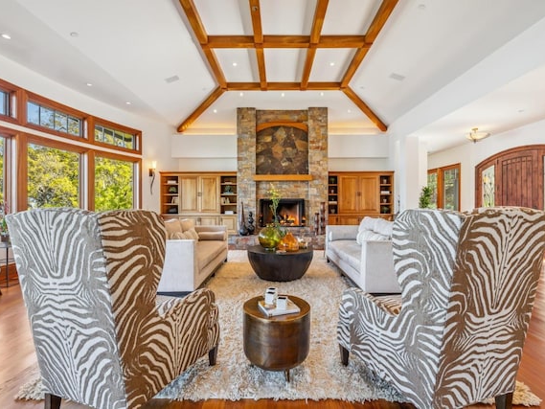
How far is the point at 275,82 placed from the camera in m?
6.81

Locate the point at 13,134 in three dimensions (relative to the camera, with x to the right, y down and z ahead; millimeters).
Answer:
(-3967, -1074, 4262)

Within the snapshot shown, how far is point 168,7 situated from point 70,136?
3.11m

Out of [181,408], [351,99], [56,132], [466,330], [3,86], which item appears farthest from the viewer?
[351,99]

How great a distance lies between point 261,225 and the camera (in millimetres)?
8041

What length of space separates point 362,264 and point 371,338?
167cm

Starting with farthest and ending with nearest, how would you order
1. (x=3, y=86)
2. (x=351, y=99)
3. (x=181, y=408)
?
(x=351, y=99)
(x=3, y=86)
(x=181, y=408)

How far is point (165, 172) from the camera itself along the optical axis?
811cm

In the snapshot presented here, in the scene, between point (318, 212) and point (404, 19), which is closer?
point (404, 19)

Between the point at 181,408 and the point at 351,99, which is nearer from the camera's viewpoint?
the point at 181,408

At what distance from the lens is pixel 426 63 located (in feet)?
16.1

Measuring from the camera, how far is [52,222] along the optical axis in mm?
1259

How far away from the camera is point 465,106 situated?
473 centimetres

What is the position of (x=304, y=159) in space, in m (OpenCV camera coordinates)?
(0.95, -1.34, 8.07)

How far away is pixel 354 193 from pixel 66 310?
7.89 meters

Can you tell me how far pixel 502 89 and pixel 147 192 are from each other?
7773 millimetres

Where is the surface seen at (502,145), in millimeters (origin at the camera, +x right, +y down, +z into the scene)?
(5620, -1452, 6502)

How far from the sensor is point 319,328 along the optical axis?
2531 millimetres

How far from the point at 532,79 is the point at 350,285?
12.4 feet

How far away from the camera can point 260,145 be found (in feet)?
26.6

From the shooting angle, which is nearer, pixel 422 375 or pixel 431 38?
pixel 422 375

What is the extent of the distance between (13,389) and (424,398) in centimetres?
247

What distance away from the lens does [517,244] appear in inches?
47.7
